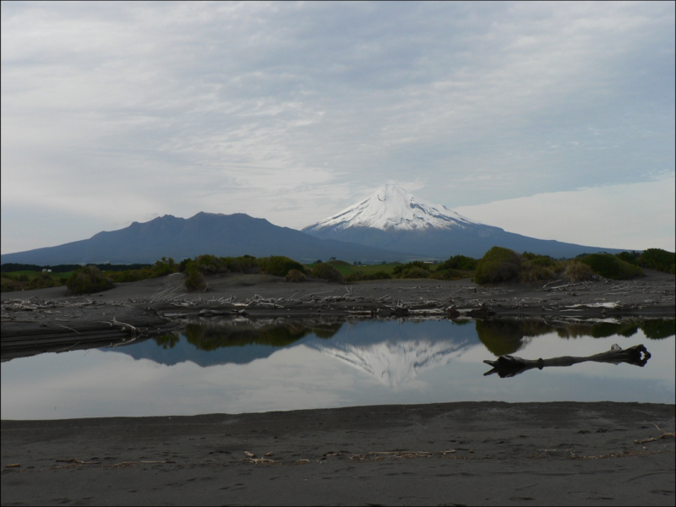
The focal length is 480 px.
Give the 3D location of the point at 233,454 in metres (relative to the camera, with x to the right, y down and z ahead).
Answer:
(-1.28, 2.46, 5.88)

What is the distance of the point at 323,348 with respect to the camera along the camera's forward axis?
15.7 metres

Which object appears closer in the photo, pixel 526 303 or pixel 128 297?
pixel 526 303

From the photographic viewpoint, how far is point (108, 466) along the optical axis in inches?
204

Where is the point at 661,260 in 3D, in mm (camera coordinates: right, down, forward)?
(24333, 541, 36062)

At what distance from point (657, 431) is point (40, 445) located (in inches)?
327

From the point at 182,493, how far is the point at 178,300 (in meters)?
24.8

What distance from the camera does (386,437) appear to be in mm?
6801

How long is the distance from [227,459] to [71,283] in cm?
3072

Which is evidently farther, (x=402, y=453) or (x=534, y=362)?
(x=534, y=362)

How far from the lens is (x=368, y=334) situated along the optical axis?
60.7ft

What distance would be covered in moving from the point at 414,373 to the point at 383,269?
40562mm

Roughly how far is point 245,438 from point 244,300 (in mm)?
21155

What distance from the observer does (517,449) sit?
5914mm

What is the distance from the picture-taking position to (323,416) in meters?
8.10

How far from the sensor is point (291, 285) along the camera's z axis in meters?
33.7

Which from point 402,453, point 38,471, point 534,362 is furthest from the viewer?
point 534,362

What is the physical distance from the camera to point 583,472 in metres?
4.84

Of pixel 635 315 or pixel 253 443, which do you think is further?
pixel 635 315

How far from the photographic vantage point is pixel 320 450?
19.7 feet

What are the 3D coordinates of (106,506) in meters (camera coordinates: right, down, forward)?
(-1.93, 2.10, 3.98)

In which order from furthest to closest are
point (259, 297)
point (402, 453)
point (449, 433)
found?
1. point (259, 297)
2. point (449, 433)
3. point (402, 453)

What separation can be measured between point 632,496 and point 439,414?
13.3 ft
